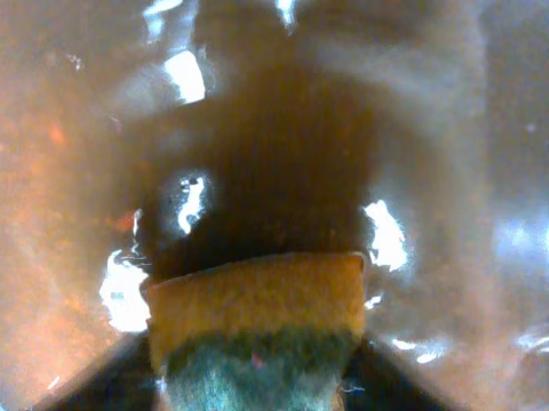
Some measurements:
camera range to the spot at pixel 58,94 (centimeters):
8
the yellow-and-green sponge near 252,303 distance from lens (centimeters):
8
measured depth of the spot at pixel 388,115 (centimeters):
8
